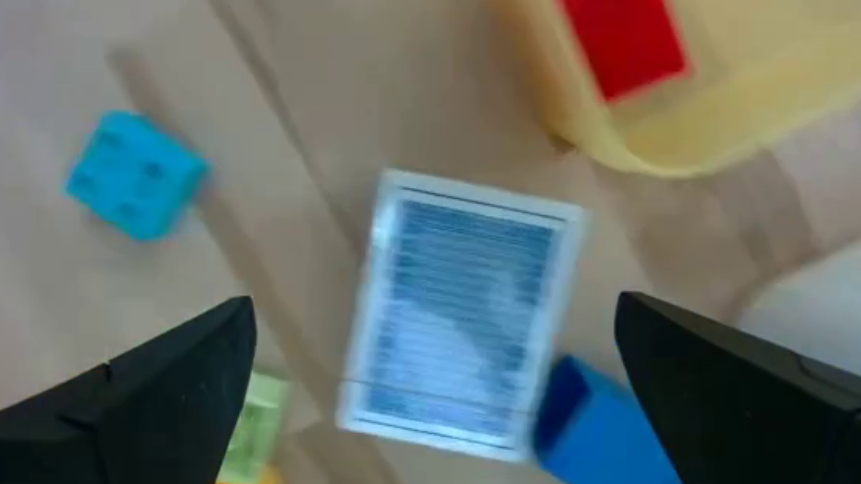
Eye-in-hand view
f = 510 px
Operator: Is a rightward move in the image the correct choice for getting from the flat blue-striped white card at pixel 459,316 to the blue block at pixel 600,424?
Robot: Yes.
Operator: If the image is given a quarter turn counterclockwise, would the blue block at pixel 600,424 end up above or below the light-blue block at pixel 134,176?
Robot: Above.
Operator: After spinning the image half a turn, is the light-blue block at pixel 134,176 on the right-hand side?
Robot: Yes.
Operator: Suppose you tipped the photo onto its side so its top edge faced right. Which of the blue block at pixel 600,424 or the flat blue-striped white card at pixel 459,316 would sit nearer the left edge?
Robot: The blue block.
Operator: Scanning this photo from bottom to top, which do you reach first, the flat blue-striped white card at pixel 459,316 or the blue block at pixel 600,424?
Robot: The blue block.
